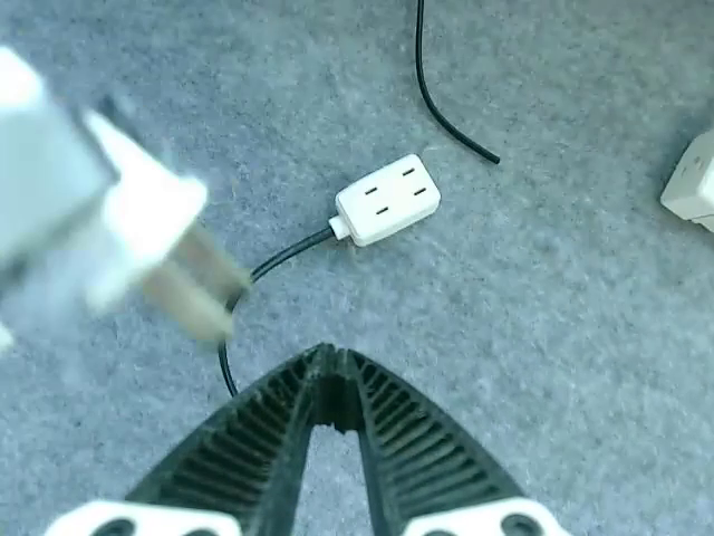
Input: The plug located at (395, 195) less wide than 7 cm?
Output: Yes
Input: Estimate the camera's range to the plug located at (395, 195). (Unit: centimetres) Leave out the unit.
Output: 25.4
